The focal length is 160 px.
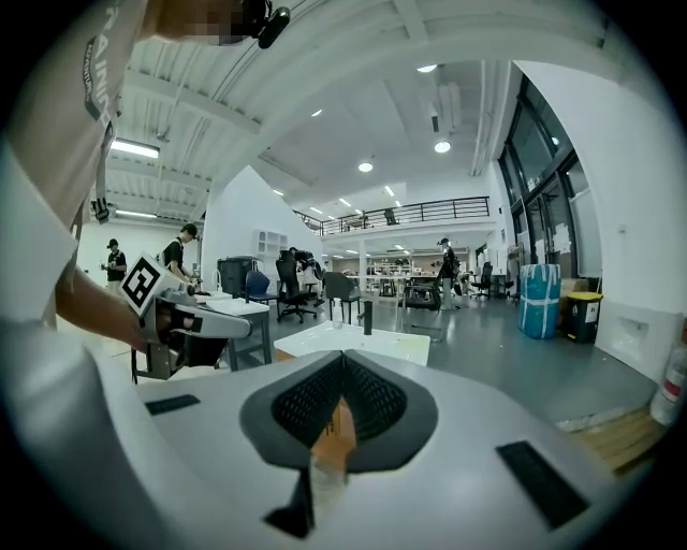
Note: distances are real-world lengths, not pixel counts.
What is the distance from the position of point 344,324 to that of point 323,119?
6284 millimetres

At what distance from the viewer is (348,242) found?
24.305 ft

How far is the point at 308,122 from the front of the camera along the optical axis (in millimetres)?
4302

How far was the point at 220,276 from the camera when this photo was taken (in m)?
2.405

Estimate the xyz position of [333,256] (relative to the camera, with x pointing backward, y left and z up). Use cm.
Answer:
(-851.9, 54.4, 71.6)

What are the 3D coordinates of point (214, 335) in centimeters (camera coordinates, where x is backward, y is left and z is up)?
(-17.2, 17.2, -8.8)

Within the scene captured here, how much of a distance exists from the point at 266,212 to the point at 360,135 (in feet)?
14.543

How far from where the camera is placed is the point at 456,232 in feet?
17.684

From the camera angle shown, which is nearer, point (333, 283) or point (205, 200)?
point (333, 283)

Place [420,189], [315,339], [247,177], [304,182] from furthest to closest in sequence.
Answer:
[304,182] → [420,189] → [247,177] → [315,339]

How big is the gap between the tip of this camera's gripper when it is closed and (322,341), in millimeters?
714

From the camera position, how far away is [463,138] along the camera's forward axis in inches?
149.68

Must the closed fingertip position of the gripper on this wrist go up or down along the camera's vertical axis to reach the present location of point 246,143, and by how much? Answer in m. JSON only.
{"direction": "up", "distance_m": 1.715}

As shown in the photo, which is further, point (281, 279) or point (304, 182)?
point (304, 182)

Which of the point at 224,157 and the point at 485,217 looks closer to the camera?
the point at 224,157

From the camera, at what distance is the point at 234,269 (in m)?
2.357

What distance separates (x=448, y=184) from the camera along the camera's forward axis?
5.640 m

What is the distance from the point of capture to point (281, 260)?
8.428 ft

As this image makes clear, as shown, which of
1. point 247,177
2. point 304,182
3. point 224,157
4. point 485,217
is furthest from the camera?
point 304,182

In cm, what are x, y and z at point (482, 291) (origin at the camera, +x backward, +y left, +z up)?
(-478.7, -506.4, -80.4)

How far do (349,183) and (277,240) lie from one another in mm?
5620

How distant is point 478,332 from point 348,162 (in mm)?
7593

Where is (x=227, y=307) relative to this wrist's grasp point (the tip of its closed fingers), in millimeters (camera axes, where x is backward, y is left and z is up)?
(-1169, 1063, -298)

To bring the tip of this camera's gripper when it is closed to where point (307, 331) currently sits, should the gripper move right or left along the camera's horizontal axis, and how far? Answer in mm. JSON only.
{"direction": "left", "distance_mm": 193}

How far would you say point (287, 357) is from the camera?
0.633 m

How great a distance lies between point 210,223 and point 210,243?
1.171ft

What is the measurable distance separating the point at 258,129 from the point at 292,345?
2.340 meters
